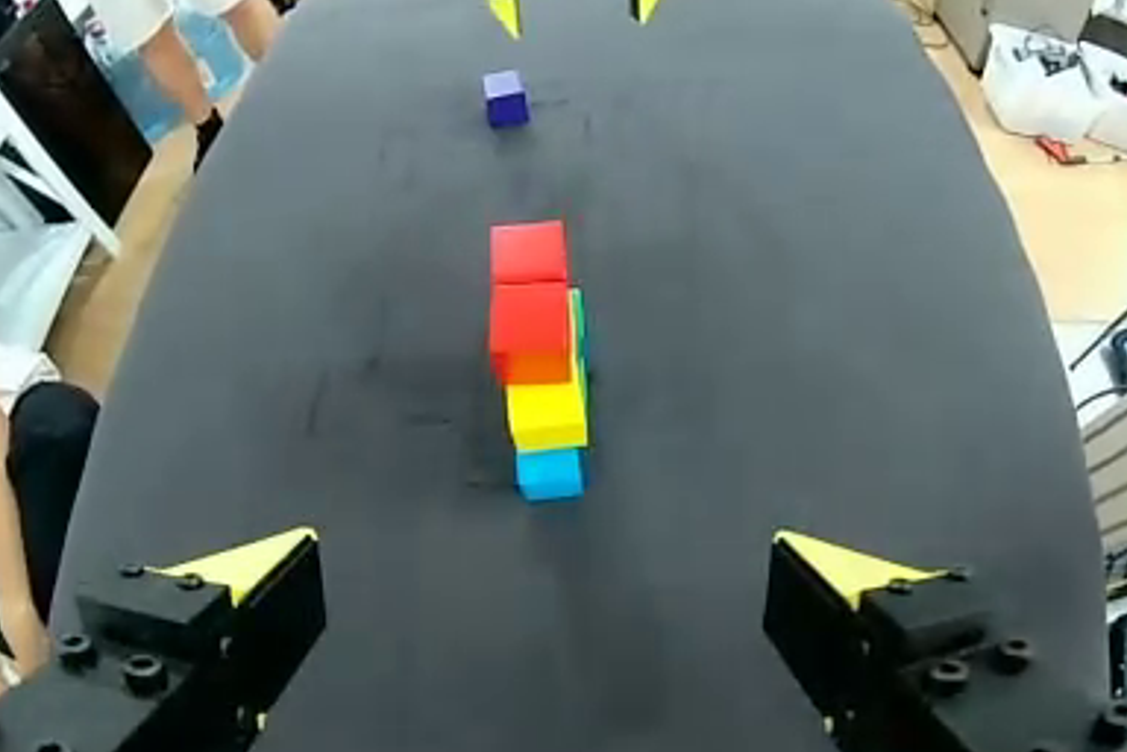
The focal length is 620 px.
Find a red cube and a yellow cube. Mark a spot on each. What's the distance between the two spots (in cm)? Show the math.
Red cube: at (523, 251), depth ≈ 25.6 cm
Yellow cube: at (544, 412), depth ≈ 25.0 cm
Gap in the image plane ≈ 6.7 cm
Depth gap = 25.6 − 25.0 = 0.6 cm
Distance = √(gap in the image plane² + depth gap²) = √(6.7² + 0.6²) = 6.7 cm
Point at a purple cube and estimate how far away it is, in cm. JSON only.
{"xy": [503, 89], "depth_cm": 45.0}
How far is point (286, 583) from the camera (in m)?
0.092
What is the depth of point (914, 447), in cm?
30.5
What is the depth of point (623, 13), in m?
0.545
